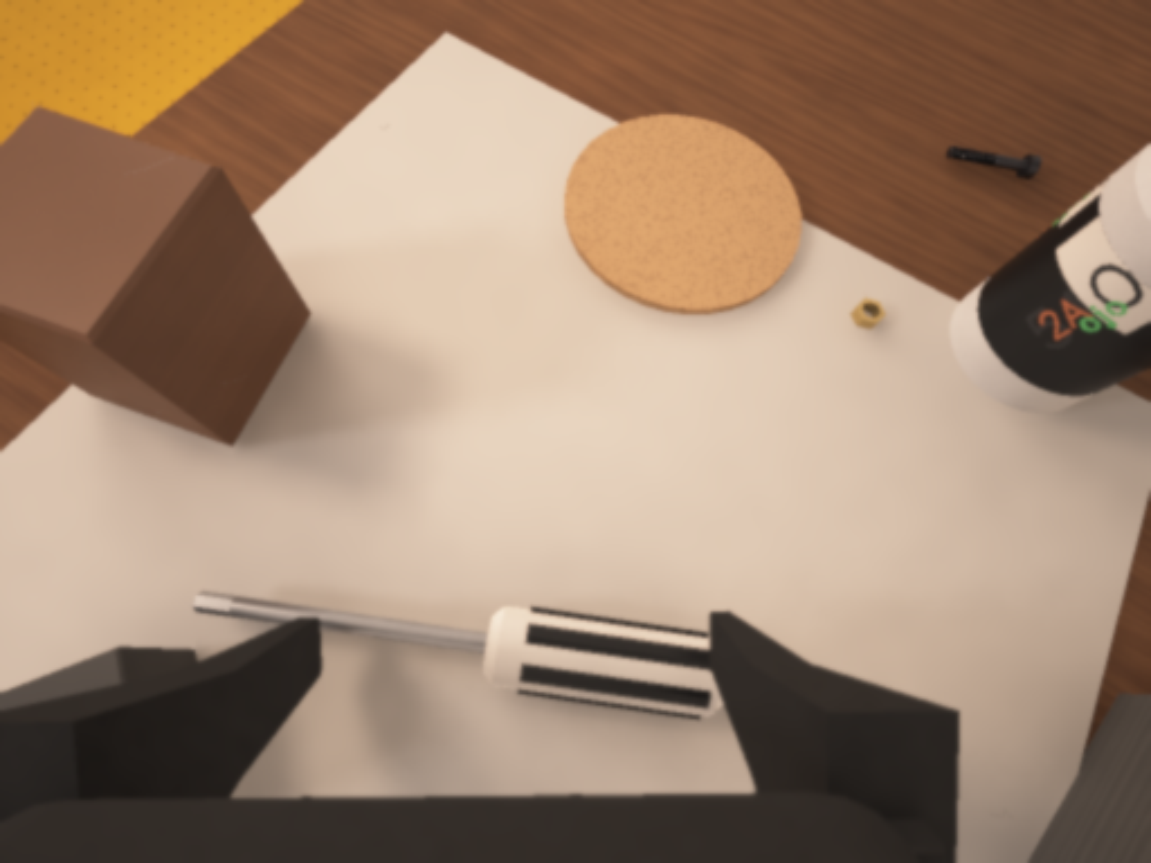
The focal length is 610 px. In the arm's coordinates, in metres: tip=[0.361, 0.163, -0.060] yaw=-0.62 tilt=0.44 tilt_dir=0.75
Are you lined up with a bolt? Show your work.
Bolt: at (1017, 165)
Where the gripper would land: (515, 643)
Gap right in the picture ≈ 0.204 m
Gap up in the picture ≈ 0.187 m
Picture right, in the arm's axes = (cos(yaw), sin(yaw)) = (cos(-0.62), sin(-0.62)) = (0.814, -0.581)
Picture up, in the arm's axes = (-sin(yaw), cos(yaw)) = (0.581, 0.814)
Move = gap right * picture right + gap up * picture up = 0.204 * (0.814, -0.581) + 0.187 * (0.581, 0.814) = (0.275, 0.034) m
Goal = tip + move = (0.361, 0.163) + (0.275, 0.034) = (0.636, 0.197) m
Length of the move = sqrt(0.275^2 + 0.034^2) = 0.277 m
Lined up (within 0.02 m)? 0.277 >= 0.02, so no
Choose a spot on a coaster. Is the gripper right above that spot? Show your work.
Coaster: at (682, 214)
Where the gripper would land: (515, 643)
Gap right in the picture ≈ 0.059 m
Gap up in the picture ≈ 0.154 m
Picture right, in the arm's axes = (cos(yaw), sin(yaw)) = (cos(-0.62), sin(-0.62)) = (0.814, -0.581)
Picture up, in the arm's axes = (-sin(yaw), cos(yaw)) = (0.581, 0.814)
Move = gap right * picture right + gap up * picture up = 0.059 * (0.814, -0.581) + 0.154 * (0.581, 0.814) = (0.137, 0.091) m
Goal = tip + move = (0.361, 0.163) + (0.137, 0.091) = (0.498, 0.254) m
Length of the move = sqrt(0.137^2 + 0.091^2) = 0.164 m
Lined up (within 0.02 m)? 0.164 >= 0.02, so no
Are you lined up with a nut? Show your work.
Nut: at (873, 311)
Where the gripper would land: (515, 643)
Gap right in the picture ≈ 0.129 m
Gap up in the picture ≈ 0.115 m
Picture right, in the arm's axes = (cos(yaw), sin(yaw)) = (cos(-0.62), sin(-0.62)) = (0.814, -0.581)
Picture up, in the arm's axes = (-sin(yaw), cos(yaw)) = (0.581, 0.814)
Move = gap right * picture right + gap up * picture up = 0.129 * (0.814, -0.581) + 0.115 * (0.581, 0.814) = (0.172, 0.019) m
Goal = tip + move = (0.361, 0.163) + (0.172, 0.019) = (0.533, 0.182) m
Length of the move = sqrt(0.172^2 + 0.019^2) = 0.173 m
Lined up (within 0.02 m)? 0.173 >= 0.02, so no
